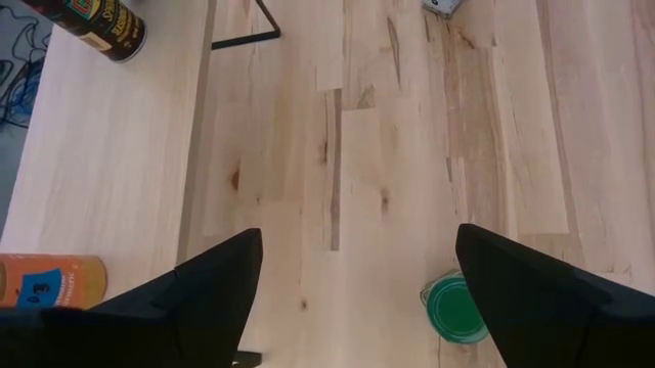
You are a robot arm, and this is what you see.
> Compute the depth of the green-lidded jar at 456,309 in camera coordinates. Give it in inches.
8.8
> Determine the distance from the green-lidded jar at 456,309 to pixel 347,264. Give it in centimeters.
15.1
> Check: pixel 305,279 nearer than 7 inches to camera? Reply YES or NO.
NO
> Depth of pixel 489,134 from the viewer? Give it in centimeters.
35.0
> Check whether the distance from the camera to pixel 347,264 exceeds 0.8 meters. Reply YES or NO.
NO
